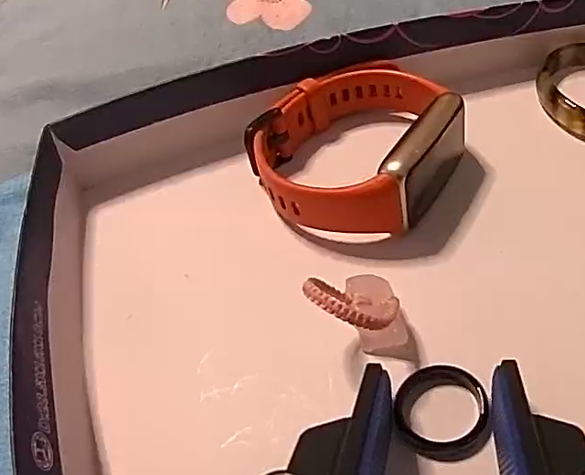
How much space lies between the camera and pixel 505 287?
14.5cm

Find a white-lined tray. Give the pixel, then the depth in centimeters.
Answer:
[64, 242], 17.1 centimeters

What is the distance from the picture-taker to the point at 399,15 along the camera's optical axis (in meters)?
0.38

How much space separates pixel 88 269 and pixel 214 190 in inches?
1.96

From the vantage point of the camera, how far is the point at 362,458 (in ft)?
0.29

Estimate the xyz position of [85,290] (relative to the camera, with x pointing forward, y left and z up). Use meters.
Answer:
(0.170, 0.067, -0.016)

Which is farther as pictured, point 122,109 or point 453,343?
point 122,109

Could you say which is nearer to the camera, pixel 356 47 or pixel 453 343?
pixel 453 343

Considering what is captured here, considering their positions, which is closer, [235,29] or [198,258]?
[198,258]

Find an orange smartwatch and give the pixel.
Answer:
(361,163)

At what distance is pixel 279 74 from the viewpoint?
0.19 metres

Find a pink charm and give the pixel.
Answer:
(364, 309)

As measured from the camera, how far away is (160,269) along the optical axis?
0.558ft

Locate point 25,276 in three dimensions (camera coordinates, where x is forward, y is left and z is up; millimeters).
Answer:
(140, 73, -10)

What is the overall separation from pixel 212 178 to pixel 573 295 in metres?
0.12

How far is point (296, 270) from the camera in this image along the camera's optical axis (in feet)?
0.53

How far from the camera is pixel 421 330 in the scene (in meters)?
0.14

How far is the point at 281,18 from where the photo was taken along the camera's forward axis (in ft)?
1.25

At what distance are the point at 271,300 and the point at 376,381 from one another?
1.92 inches

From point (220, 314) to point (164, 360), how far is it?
0.81 inches

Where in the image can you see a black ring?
[441,413]
